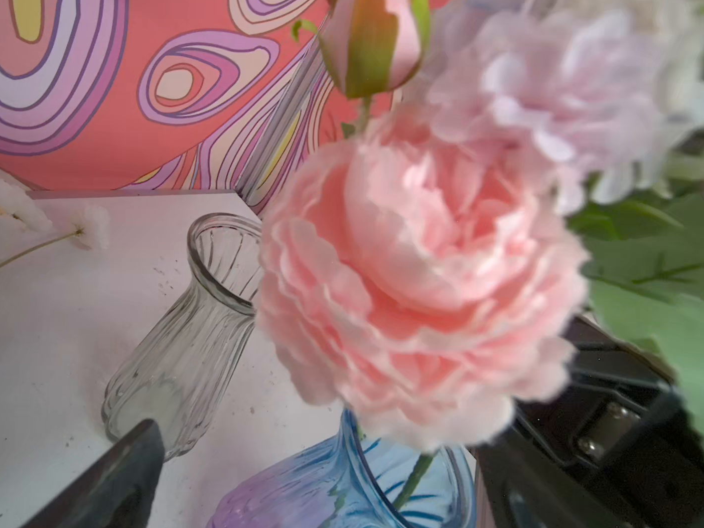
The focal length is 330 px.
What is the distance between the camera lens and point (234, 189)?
31.65 inches

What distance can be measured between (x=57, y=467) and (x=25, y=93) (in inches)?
15.43

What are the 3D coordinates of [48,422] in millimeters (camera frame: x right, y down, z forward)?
(-265, 129, 272)

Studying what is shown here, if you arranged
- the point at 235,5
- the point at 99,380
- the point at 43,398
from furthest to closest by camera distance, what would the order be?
the point at 235,5, the point at 99,380, the point at 43,398

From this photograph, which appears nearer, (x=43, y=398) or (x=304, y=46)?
(x=43, y=398)

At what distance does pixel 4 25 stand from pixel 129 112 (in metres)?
0.167

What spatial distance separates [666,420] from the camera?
0.536 ft

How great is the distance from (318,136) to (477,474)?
0.653 metres

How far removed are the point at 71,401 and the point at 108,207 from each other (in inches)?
11.60

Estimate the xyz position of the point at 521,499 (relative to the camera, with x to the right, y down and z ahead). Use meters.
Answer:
(0.038, 0.050, 0.083)

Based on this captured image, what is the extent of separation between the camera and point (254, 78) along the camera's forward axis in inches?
24.40

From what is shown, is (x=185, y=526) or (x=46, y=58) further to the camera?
(x=46, y=58)

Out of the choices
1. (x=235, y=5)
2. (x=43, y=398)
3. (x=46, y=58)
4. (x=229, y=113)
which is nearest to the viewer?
(x=43, y=398)

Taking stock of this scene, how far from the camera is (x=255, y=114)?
2.256ft

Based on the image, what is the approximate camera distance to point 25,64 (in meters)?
0.341

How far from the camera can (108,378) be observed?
0.327 m

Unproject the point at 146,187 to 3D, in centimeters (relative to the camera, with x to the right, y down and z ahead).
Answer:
(-38.6, -13.4, 58.6)

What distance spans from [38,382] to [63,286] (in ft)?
0.375

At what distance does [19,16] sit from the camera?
0.313 meters

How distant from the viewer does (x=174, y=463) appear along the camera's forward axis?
12.53 inches

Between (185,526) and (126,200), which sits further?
(126,200)

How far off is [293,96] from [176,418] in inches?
25.17

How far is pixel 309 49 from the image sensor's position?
2.202 ft
